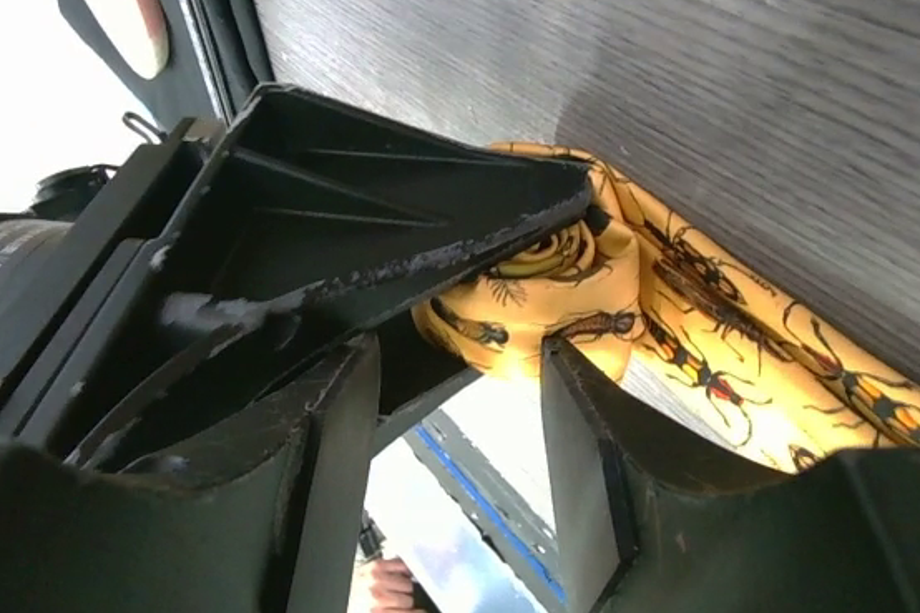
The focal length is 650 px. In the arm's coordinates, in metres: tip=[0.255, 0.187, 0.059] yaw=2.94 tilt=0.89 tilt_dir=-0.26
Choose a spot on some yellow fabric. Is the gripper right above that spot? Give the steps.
Yellow fabric: pixel (628, 283)
Spot straight below the gripper: (604, 252)
Gap right in the image ≈ 0.016 m
Gap up in the image ≈ 0.010 m, after correcting for the viewing angle (in raw pixels, the point is below the landing spot)
Image right, in the arm's axes = (cos(yaw), sin(yaw)) = (cos(2.94), sin(2.94)) = (-0.980, 0.200)
Image up, in the arm's axes = (-sin(yaw), cos(yaw)) = (-0.200, -0.980)
Move = gap right × image right + gap up × image up = 0.016 × (-0.980, 0.200) + 0.010 × (-0.200, -0.980) = (-0.018, -0.007) m
New position = tip + move = (0.255, 0.187) + (-0.018, -0.007) = (0.237, 0.180) m
Distance to move = √((-0.018)² + (-0.007)²) = 0.019 m
Lined up (within 0.02 m)? 0.019 < 0.02, so yes
